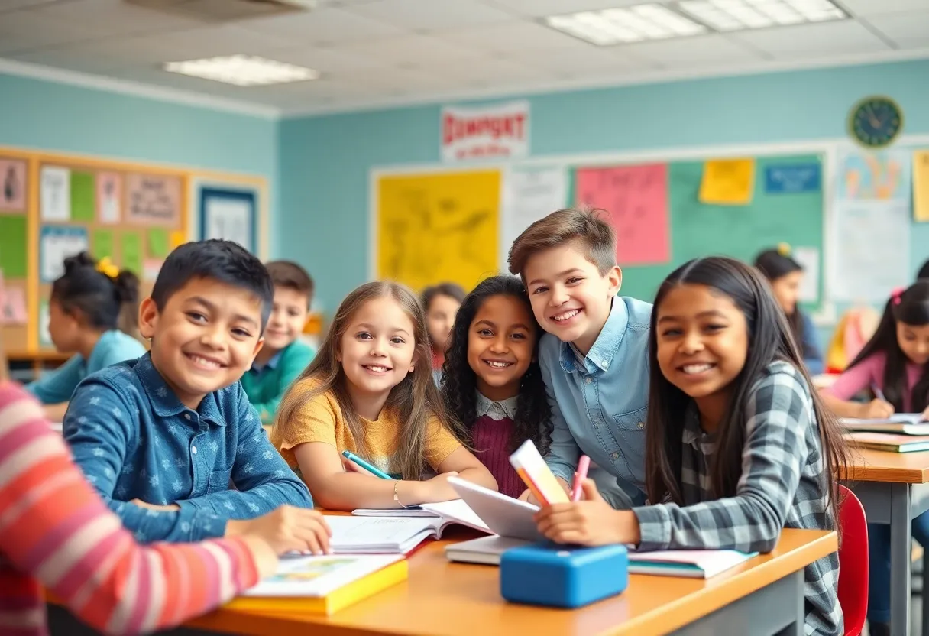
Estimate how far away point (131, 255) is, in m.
6.19
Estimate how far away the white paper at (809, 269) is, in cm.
533.6
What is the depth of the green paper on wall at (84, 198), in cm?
592.6
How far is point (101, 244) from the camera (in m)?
6.04
